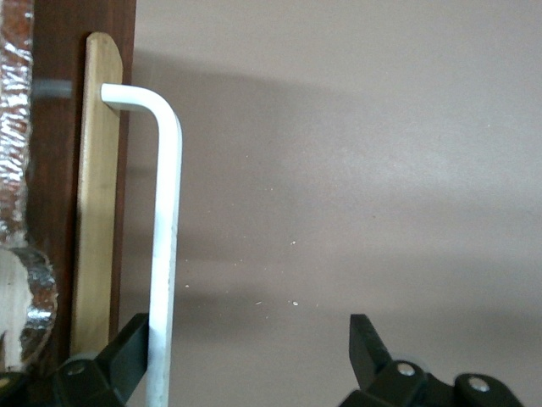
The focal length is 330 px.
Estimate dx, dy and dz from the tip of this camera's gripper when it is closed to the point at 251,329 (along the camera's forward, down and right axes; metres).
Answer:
(0.122, 0.045, -0.009)

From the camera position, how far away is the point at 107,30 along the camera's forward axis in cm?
14.4

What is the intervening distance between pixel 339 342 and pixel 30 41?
28.8 cm

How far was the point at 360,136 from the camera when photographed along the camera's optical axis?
28.9 centimetres

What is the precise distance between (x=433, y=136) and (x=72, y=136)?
27.8 cm

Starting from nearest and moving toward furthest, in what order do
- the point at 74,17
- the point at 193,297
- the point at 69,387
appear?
the point at 69,387
the point at 74,17
the point at 193,297

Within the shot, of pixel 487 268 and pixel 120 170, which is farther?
pixel 487 268

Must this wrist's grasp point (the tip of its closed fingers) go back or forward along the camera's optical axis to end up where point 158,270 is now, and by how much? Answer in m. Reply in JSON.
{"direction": "back", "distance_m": 0.031}

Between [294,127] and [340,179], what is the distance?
6.1cm

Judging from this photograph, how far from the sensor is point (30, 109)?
10.3cm

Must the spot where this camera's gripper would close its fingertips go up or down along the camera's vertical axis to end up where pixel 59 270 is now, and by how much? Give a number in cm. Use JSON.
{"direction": "up", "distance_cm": 3.9}

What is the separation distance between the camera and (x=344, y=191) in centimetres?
28.9

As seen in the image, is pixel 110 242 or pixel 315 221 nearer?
pixel 110 242

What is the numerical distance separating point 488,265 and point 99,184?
12.48 inches

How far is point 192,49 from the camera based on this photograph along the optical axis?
0.281 m

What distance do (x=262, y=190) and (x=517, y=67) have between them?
0.255 m

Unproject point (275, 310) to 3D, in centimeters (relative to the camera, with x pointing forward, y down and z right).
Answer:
(28.7, 9.1, 0.2)

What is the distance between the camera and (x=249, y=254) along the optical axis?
0.286 meters

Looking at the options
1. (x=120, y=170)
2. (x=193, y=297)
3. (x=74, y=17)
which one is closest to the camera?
(x=74, y=17)

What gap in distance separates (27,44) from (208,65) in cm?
19.4

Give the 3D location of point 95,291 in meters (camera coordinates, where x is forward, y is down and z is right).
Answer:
(0.133, 0.034, -0.073)

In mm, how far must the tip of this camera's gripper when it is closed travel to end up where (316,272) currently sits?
133

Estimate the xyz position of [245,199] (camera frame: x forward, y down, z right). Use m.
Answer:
(0.285, -0.006, -0.025)

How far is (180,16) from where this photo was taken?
28.0cm

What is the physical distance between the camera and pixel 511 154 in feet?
0.965

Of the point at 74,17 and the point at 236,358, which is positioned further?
the point at 236,358

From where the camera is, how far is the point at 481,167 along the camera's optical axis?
293 millimetres
